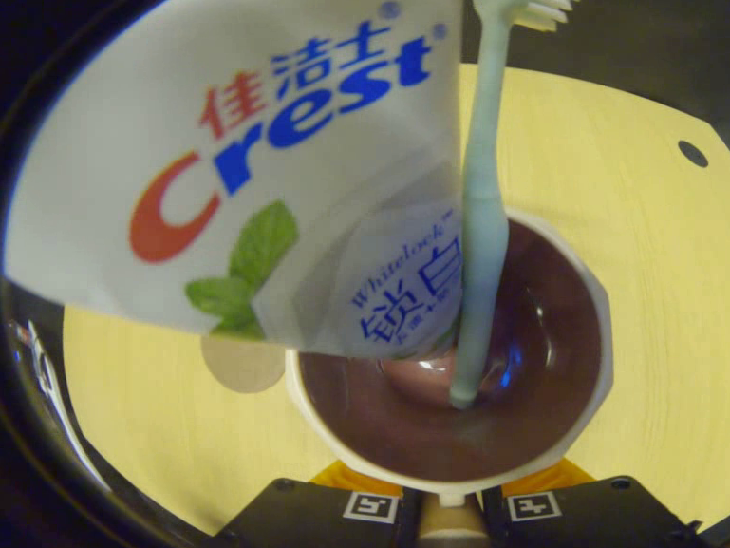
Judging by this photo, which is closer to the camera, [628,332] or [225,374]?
[628,332]

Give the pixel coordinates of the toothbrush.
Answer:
(477, 188)

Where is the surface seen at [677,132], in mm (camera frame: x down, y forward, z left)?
(-237, 195, -392)

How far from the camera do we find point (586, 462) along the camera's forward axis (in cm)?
13.1

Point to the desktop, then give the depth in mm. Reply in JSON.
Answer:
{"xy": [680, 311], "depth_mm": 142}

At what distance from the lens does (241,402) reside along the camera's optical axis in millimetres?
203

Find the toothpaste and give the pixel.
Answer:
(243,150)

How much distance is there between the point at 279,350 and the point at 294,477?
11.0cm

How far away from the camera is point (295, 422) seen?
0.618 feet

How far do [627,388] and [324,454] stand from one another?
224 millimetres

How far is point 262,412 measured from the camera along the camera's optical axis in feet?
0.64

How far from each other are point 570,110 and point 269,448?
472mm

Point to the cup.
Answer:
(452, 478)

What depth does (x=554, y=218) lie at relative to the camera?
19.9 cm

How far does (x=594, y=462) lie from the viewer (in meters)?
0.13

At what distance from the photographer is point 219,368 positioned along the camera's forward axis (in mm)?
215

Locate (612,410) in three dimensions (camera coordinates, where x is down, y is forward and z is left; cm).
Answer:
(11.2, 13.8, -16.3)

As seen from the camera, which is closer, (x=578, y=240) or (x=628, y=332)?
(x=628, y=332)

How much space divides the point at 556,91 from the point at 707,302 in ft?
1.08

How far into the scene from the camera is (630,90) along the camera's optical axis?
23.3 cm
